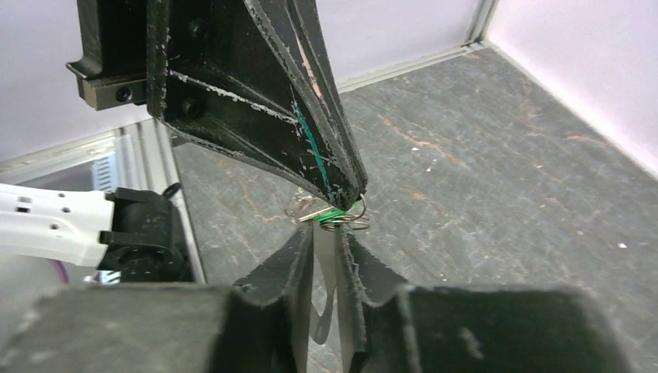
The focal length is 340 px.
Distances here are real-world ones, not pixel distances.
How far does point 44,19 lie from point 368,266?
1.881 ft

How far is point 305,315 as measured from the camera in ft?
0.346

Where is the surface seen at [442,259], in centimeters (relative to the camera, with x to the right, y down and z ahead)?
(16.0, 10.0, 46.4)

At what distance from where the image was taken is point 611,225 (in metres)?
0.490

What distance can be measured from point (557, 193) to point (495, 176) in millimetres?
95

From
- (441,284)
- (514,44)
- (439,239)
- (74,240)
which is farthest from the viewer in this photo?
(514,44)

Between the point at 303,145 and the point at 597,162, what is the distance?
636mm

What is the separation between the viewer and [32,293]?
17.26 inches

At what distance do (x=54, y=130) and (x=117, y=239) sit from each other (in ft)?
1.255

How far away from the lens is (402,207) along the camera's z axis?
0.512 meters

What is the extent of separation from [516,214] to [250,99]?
0.500 m

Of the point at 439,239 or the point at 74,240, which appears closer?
the point at 74,240

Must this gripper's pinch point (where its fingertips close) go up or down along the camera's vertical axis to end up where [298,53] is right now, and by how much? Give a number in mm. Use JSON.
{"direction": "up", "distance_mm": 60}

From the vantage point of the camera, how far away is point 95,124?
1.905 feet

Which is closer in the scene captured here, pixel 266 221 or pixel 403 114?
pixel 266 221

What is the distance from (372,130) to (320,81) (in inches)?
19.58

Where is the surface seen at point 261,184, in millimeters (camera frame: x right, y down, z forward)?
(-105, -5, 537)

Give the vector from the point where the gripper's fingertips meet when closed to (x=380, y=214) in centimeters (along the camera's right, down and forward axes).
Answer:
(8.2, 2.3, 35.5)

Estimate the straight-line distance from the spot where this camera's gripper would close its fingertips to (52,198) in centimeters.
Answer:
30.0

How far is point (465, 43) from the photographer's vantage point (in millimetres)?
804

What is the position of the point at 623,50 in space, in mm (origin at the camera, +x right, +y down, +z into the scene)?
(486, -225, 546)

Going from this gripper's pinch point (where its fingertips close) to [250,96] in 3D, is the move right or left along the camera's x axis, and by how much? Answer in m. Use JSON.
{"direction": "left", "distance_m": 0.026}

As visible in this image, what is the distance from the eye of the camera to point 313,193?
12.8 centimetres

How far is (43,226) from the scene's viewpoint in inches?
11.62

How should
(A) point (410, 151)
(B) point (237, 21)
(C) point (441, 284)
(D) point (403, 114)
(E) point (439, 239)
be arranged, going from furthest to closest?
(D) point (403, 114)
(A) point (410, 151)
(E) point (439, 239)
(C) point (441, 284)
(B) point (237, 21)

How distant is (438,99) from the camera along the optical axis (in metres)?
0.647

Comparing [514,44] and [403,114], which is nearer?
[403,114]
